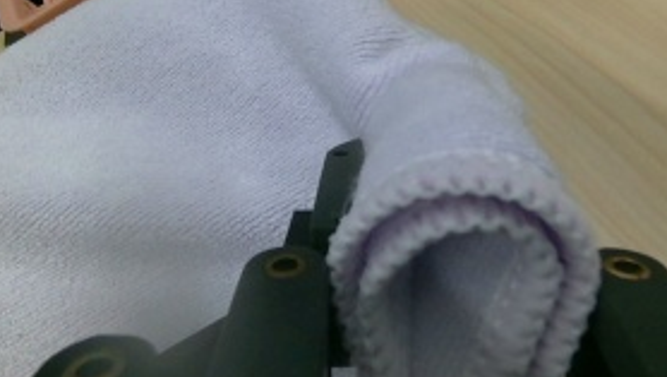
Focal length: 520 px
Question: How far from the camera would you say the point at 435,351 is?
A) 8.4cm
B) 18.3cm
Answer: A

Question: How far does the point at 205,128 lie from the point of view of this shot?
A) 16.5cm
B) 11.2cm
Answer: A

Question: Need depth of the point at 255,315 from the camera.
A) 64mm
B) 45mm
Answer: A

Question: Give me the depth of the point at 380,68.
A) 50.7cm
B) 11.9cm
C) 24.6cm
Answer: B

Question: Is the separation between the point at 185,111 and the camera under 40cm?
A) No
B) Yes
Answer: B

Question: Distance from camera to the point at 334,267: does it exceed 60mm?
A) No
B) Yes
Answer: B

